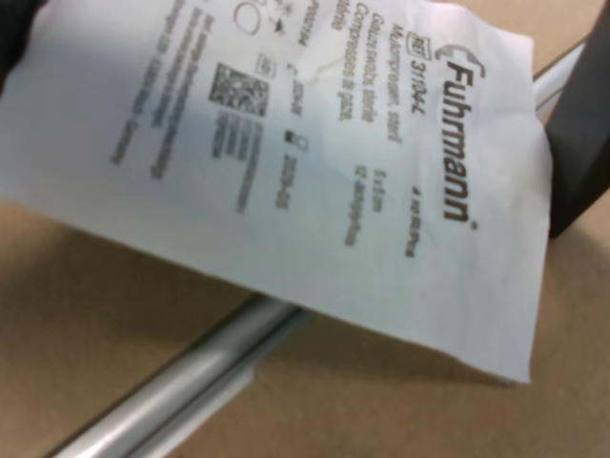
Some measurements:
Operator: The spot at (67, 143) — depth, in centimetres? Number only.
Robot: 7.8
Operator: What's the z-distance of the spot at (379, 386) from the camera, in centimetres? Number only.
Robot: 10.0
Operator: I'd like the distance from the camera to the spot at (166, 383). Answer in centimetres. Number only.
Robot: 9.9
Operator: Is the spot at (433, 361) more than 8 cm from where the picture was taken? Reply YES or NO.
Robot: YES
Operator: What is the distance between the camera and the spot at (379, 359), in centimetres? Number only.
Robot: 10.3
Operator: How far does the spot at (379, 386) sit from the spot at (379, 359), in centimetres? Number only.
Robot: 0.5
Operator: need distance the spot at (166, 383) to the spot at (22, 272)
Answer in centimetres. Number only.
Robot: 3.8
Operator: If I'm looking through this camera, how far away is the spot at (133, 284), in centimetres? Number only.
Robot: 11.1
